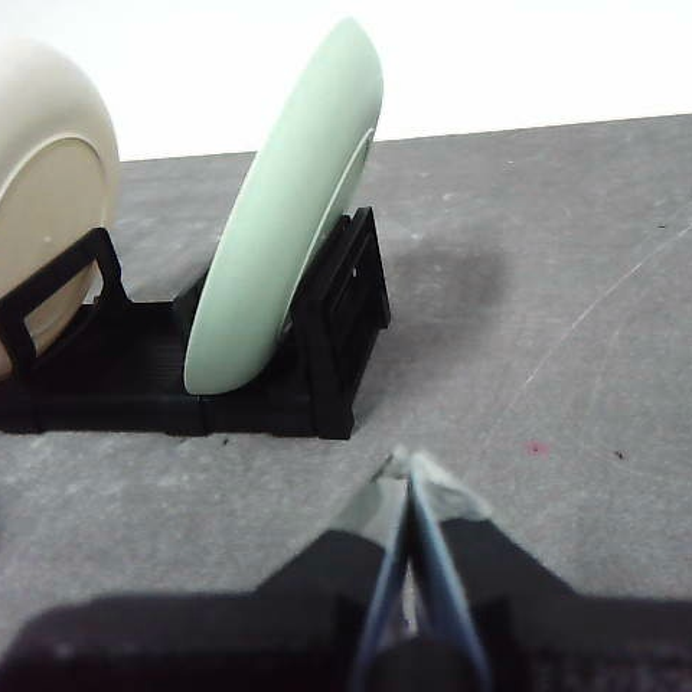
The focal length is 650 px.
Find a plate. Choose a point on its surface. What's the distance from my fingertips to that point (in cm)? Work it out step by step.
Where the fingertips would meet: at (416, 500), depth ≈ 12.3 cm
Plate: at (302, 179), depth ≈ 24.9 cm
Forward = object depth - fingertip depth = 24.9 - 12.3 = 12.6 cm
Right of the fingertips ≈ -4.3 cm
Down from the fingertips ≈ -9.3 cm
Distance = sqrt(forward^2 + right^2 + down^2) = sqrt(12.6^2 + (-4.3)^2 + (-9.3)^2) = 16.2 cm
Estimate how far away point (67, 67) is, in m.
0.348
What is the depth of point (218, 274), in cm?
24.2
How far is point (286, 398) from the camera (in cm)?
32.5
